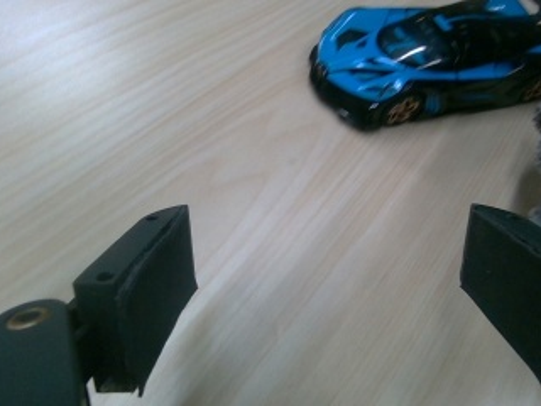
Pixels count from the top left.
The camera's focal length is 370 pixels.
the surface at (399, 73) to the car at (442, 51) straight line - 25 mm
farther object (the surface at (404, 295) | the car at (442, 51)) - The car at (442, 51)
sensor-to-surface at (178, 149) distance - 165 mm
distance from camera to the surface at (213, 330) - 126 mm
